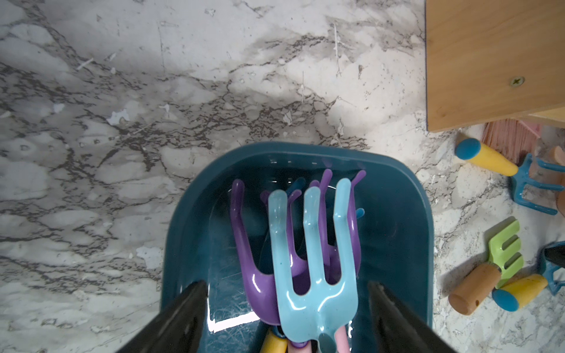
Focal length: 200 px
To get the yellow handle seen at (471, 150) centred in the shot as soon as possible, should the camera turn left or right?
Right.

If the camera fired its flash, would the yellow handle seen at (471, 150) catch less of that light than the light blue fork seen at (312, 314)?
Yes.

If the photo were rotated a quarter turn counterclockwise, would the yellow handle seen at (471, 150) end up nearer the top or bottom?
Top.

